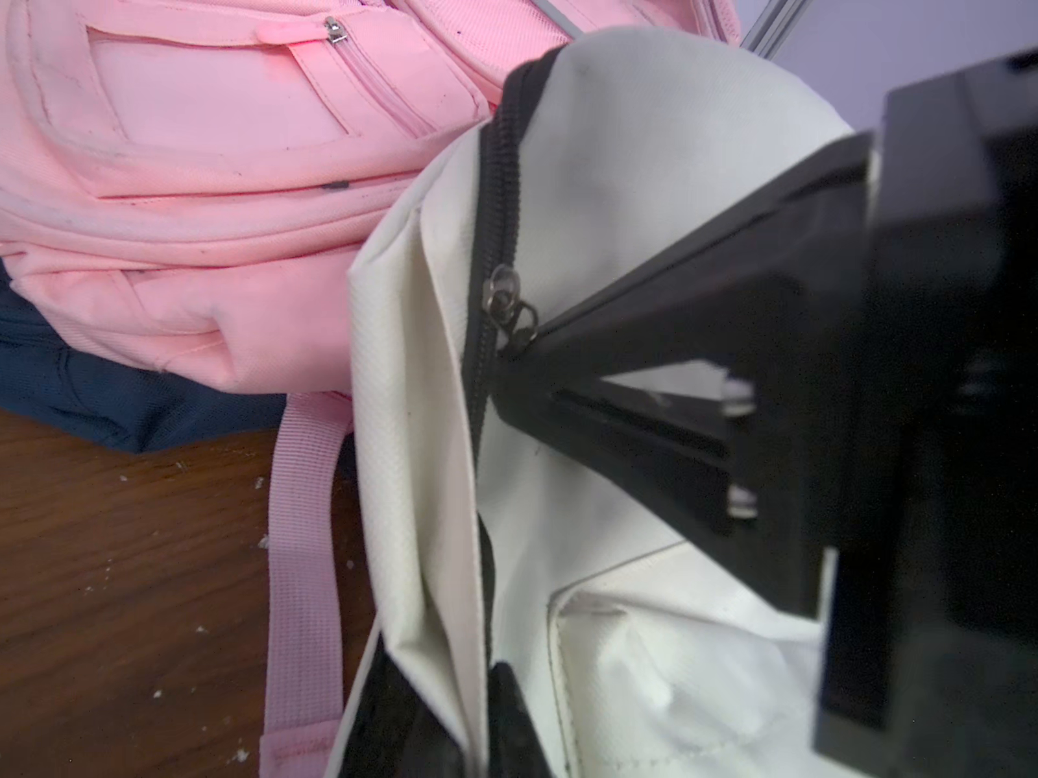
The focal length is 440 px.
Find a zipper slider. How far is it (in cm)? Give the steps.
Pixel: (503, 287)
Edge pixels: (493, 272), (526, 347)
Size in the image = √((526 − 493)² + (347 − 272)²) = 82 px
Physical size ≈ 1.8 cm
Depth = focal length × physical size / size in the image = 440 × 1.8 / 82 = 9.7 cm
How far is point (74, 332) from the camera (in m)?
0.133
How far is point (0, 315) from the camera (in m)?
0.143
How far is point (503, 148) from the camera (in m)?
0.102
